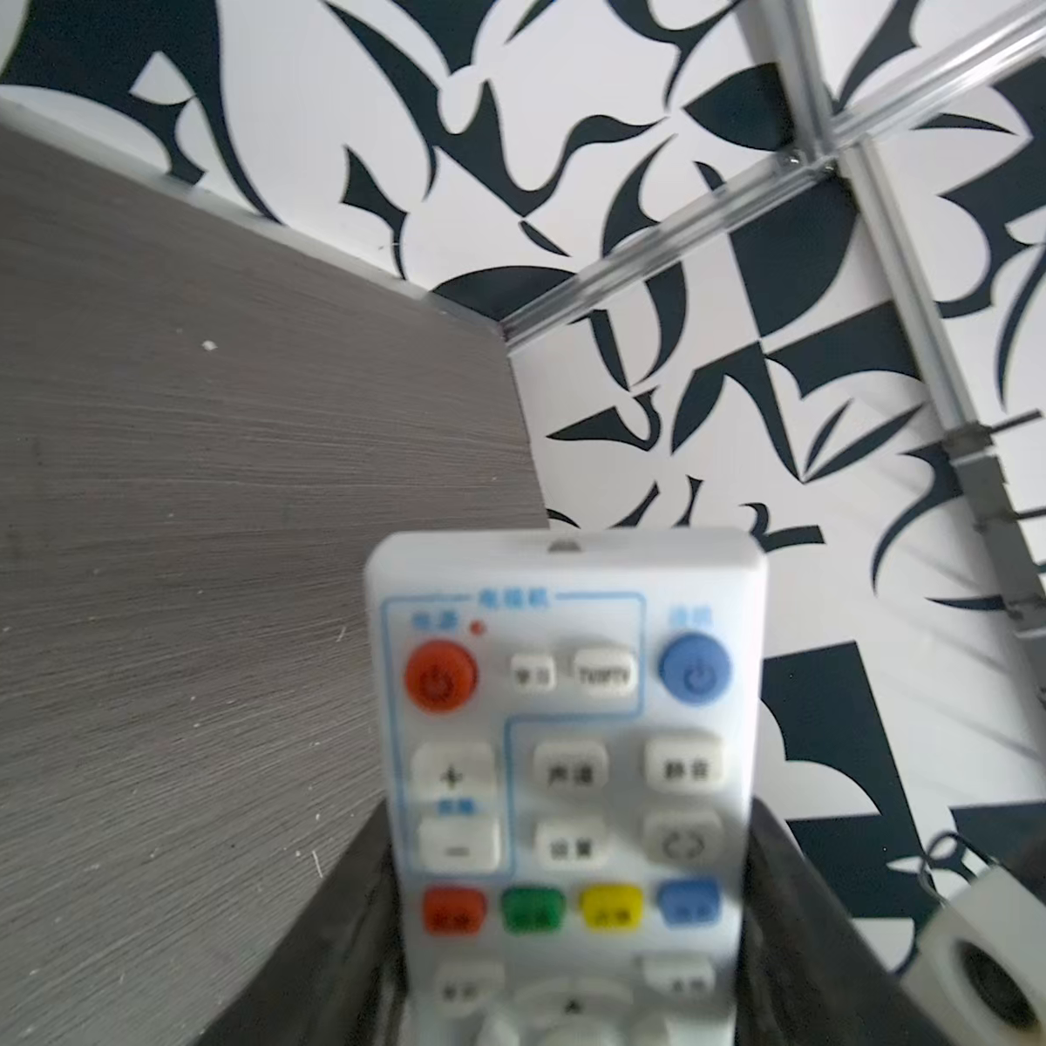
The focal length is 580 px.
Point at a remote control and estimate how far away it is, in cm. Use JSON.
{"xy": [566, 655], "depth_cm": 7.1}
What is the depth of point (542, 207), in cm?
61.8
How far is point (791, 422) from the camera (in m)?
0.653
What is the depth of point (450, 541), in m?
0.074
